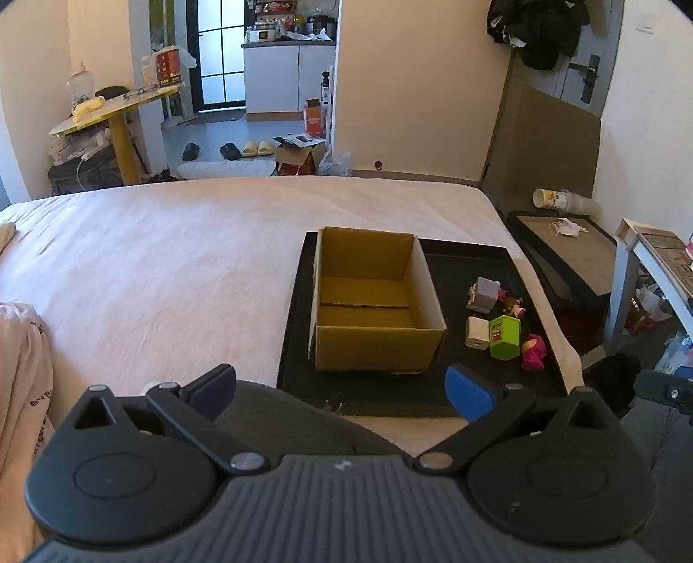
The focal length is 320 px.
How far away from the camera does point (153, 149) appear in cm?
154.2

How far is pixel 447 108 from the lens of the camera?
142.5cm

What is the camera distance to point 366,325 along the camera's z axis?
0.462 m

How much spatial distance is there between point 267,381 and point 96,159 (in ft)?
4.816

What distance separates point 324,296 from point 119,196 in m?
0.708

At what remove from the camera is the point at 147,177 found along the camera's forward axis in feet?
4.997

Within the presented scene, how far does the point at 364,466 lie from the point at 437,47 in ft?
5.660

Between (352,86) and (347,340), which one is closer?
(347,340)

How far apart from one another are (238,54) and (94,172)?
2.175 meters

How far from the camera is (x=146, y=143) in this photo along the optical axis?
144.2 cm

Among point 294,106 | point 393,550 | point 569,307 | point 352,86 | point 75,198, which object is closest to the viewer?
point 393,550

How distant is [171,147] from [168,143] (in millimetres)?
115

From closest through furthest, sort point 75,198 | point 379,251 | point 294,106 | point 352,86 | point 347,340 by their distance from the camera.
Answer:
1. point 347,340
2. point 379,251
3. point 75,198
4. point 352,86
5. point 294,106

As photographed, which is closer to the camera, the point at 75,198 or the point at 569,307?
the point at 569,307

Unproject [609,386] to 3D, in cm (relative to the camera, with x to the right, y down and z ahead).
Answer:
(66.9, 23.7, 57.9)

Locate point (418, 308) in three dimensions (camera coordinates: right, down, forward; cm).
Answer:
(10.4, 2.3, 44.3)

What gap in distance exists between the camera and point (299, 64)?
214.9cm

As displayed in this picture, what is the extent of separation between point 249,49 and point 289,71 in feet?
1.330

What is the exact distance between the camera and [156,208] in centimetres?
67.8

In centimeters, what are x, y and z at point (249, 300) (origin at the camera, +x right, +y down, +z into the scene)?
(-14.6, 1.3, 48.3)

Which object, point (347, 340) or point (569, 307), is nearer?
point (347, 340)

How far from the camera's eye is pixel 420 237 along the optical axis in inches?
24.94

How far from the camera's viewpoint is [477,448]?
6.3 cm
